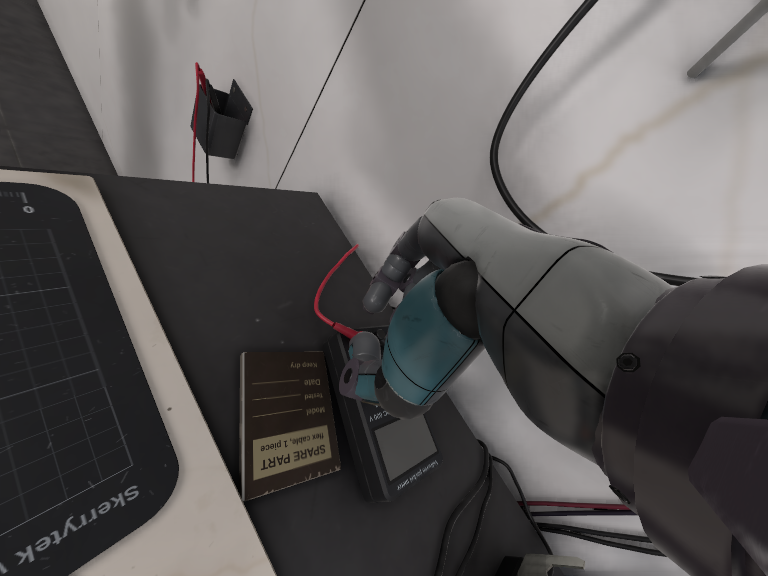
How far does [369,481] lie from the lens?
0.18 metres

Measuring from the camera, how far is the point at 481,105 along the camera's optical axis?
0.768 ft

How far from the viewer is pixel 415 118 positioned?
272 millimetres

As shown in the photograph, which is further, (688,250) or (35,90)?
(35,90)

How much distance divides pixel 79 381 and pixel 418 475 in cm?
20.1

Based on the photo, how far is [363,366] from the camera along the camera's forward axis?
154 millimetres

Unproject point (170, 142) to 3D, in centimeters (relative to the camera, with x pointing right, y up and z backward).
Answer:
(-50.8, 34.6, -64.2)

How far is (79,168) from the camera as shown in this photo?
91.2 centimetres

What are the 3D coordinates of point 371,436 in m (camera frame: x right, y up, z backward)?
(-0.009, -0.102, -0.186)

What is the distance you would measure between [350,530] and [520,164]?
0.30 metres

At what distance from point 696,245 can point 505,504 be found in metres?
0.27

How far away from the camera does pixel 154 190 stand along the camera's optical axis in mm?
217

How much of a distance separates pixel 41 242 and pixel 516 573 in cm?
38.2

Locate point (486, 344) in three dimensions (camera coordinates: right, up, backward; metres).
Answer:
(0.033, -0.018, -0.088)

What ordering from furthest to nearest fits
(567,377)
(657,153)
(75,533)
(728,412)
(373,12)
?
(373,12)
(657,153)
(75,533)
(567,377)
(728,412)

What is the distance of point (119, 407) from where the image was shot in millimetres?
132

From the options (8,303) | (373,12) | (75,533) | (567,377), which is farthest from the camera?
(373,12)

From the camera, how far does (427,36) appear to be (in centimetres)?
24.9

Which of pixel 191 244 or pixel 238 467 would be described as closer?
pixel 238 467

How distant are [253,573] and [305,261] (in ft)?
0.72

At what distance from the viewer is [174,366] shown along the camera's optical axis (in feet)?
0.51

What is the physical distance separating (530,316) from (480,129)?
0.23 m

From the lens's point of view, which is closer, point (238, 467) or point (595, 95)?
point (238, 467)
